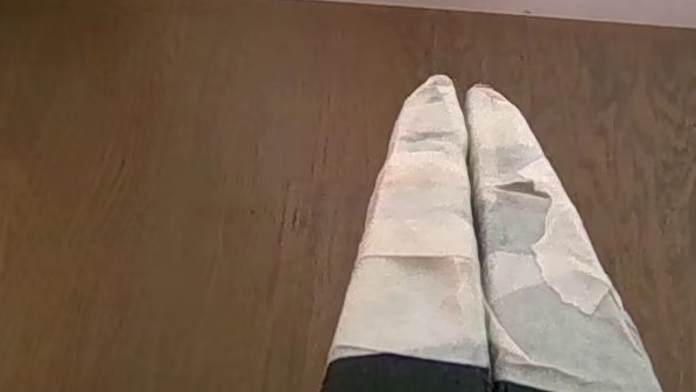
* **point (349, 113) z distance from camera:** 80.0cm
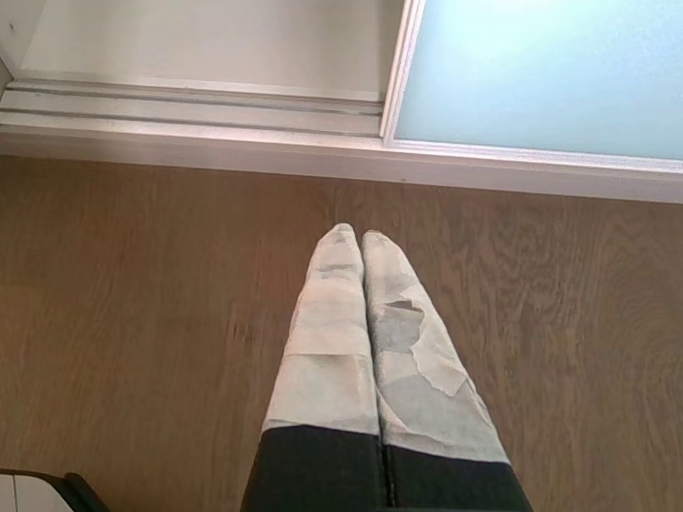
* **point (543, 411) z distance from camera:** 74.3cm
